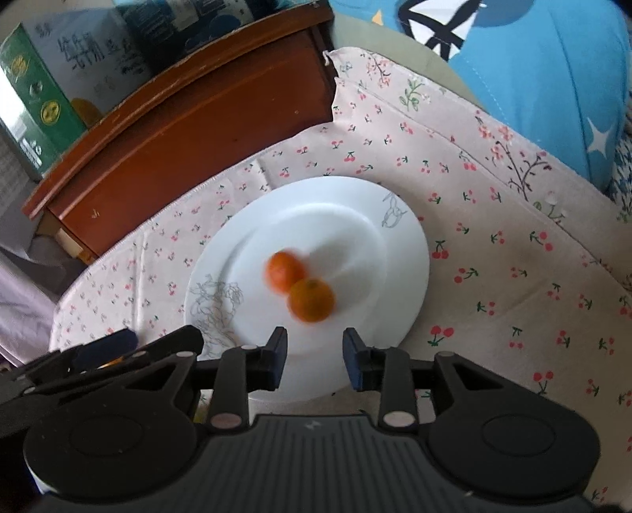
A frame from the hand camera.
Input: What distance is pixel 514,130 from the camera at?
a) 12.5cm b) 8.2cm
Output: a)
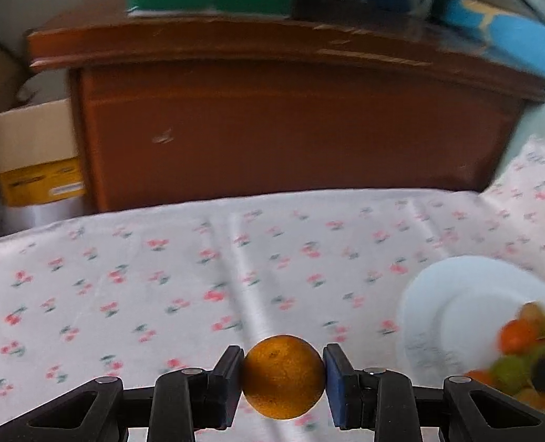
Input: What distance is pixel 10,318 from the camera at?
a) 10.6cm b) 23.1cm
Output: b)
